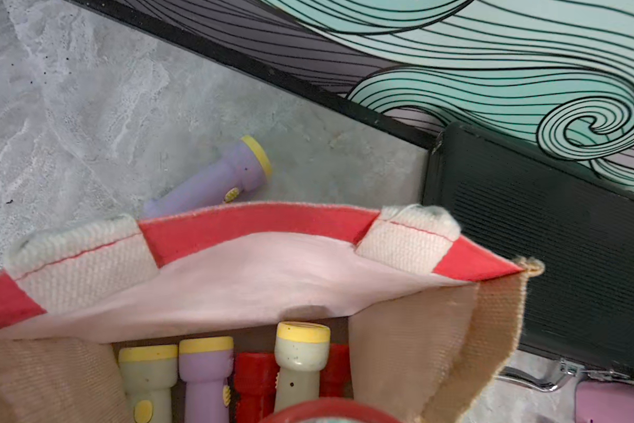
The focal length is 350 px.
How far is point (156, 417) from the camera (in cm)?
28.0
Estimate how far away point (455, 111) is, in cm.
44.7
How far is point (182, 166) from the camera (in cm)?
36.8
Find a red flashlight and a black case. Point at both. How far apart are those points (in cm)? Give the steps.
Red flashlight: at (256, 367), depth ≈ 30.3 cm
Black case: at (533, 205), depth ≈ 39.8 cm
Gap across the image ≈ 32.5 cm
Depth gap = 39.8 - 30.3 = 9.5 cm
Total distance = √(gap across the image² + depth gap²) = √(32.5² + 9.5²) = 33.9 cm
